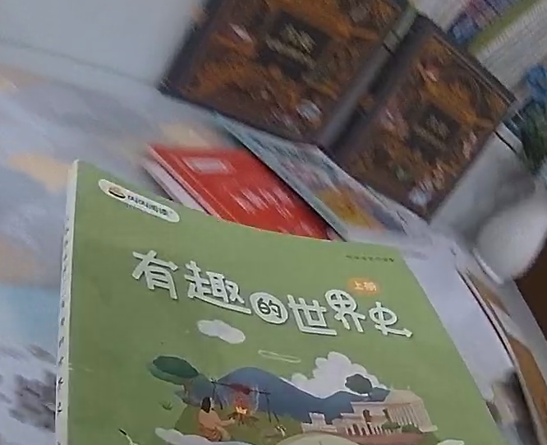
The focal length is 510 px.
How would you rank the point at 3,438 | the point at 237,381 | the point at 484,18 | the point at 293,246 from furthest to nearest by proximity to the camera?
the point at 484,18, the point at 293,246, the point at 3,438, the point at 237,381

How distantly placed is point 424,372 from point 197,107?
0.44 meters

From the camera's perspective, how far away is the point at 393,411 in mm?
163

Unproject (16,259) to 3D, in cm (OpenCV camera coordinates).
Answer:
(-13.3, 1.6, 23.9)

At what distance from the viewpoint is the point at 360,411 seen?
15.6cm

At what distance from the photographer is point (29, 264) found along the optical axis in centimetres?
24.2

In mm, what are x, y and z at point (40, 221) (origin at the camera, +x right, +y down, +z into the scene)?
(-133, -4, 271)

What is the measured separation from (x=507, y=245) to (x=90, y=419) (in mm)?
738

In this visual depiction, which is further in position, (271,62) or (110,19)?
(271,62)

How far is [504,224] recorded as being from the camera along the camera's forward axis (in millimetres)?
732

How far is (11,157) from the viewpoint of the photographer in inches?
12.05

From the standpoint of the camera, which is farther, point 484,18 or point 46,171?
point 484,18

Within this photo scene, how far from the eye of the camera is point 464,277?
589mm

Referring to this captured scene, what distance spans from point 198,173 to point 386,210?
0.807 ft

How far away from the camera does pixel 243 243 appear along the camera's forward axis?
0.647ft

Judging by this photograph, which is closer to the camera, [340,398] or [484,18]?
[340,398]

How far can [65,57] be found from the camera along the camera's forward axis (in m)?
0.50

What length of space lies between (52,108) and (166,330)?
0.32 m

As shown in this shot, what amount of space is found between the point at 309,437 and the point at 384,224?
383 millimetres

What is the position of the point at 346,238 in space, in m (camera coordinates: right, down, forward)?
(0.059, 0.011, 0.410)

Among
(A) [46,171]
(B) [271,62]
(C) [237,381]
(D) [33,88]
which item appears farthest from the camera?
(B) [271,62]

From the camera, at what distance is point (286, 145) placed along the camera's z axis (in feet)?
1.94

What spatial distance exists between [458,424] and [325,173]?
0.41 metres
